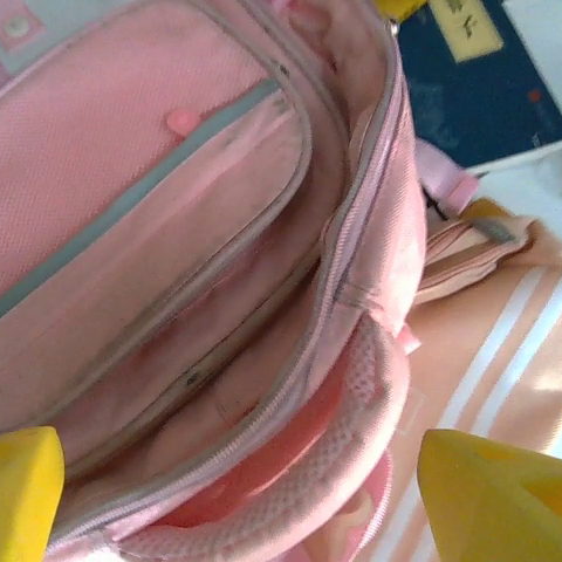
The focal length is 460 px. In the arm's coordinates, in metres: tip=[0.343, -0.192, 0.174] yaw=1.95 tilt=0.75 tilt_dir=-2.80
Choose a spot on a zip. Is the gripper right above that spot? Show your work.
Zip: at (269, 418)
Going straight down, the gripper lands at: (229, 439)
Offset right in the image ≈ 0.014 m
Offset up in the image ≈ 0.007 m
Image right, in the arm's axes = (cos(yaw), sin(yaw)) = (cos(1.95), sin(1.95)) = (-0.370, 0.929)
Image up, in the arm's axes = (-sin(yaw), cos(yaw)) = (-0.929, -0.370)
Move = offset right * image right + offset up * image up = 0.014 * (-0.370, 0.929) + 0.007 * (-0.929, -0.370) = (-0.012, 0.010) m
New position = tip + move = (0.343, -0.192) + (-0.012, 0.010) = (0.331, -0.182) m
Distance to move = sqrt((-0.012)^2 + 0.010^2) = 0.016 m
Lined up (within 0.02 m)? 0.016 < 0.02, so yes
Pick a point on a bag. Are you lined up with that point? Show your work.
Bag: at (142, 216)
Going straight down, the gripper lands at: (229, 439)
Offset right in the image ≈ -0.038 m
Offset up in the image ≈ 0.091 m
Image right, in the arm's axes = (cos(yaw), sin(yaw)) = (cos(1.95), sin(1.95)) = (-0.370, 0.929)
Image up, in the arm's axes = (-sin(yaw), cos(yaw)) = (-0.929, -0.370)
Move = offset right * image right + offset up * image up = -0.038 * (-0.370, 0.929) + 0.091 * (-0.929, -0.370) = (-0.070, -0.069) m
New position = tip + move = (0.343, -0.192) + (-0.070, -0.069) = (0.273, -0.261) m
Distance to move = sqrt((-0.070)^2 + (-0.069)^2) = 0.098 m
Lined up (within 0.02 m)? 0.098 >= 0.02, so no
